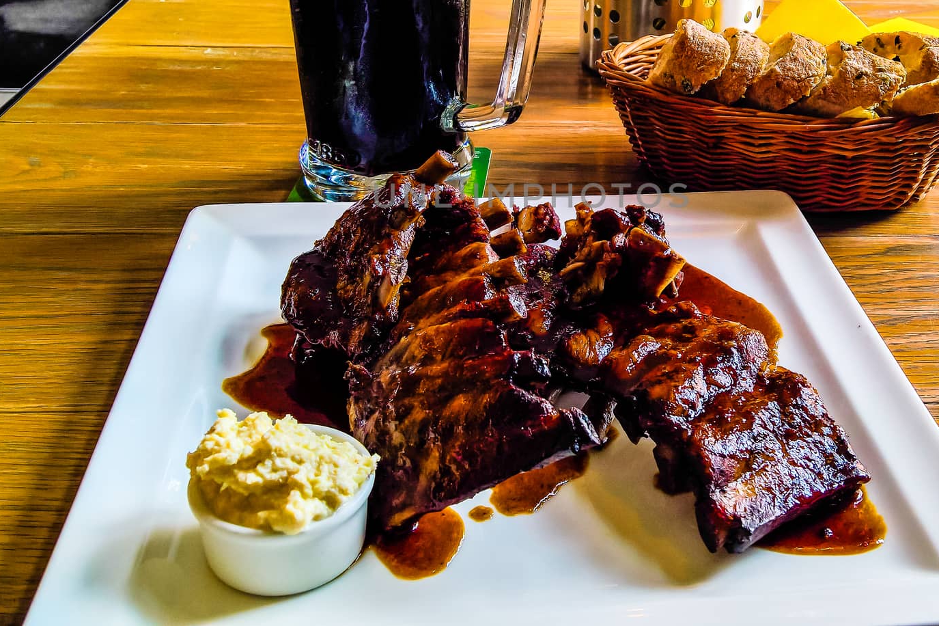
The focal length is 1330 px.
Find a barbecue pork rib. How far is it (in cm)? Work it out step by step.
Position in the image: (433, 344)
Opposite edges: (378, 193), (483, 488)
Apparent size = √((483 − 378)² + (488 − 193)²) = 313 px
Actual size ≈ 11.0 cm
Depth = focal length × actual size ÷ apparent size = 1330 × 11.0 ÷ 313 = 46.7 cm
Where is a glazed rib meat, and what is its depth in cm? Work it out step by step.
Position in the image: (532, 334)
Opposite edges: (287, 277), (864, 469)
Apparent size = √((864 − 287)² + (469 − 277)²) = 608 px
Actual size ≈ 21.1 cm
Depth = focal length × actual size ÷ apparent size = 1330 × 21.1 ÷ 608 = 46.2 cm
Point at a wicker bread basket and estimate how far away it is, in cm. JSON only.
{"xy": [785, 144], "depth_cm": 59.3}
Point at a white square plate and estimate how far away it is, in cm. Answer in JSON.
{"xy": [586, 521], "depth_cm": 44.2}
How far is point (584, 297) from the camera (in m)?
0.495
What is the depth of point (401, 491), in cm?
43.2
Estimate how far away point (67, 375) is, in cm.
49.7
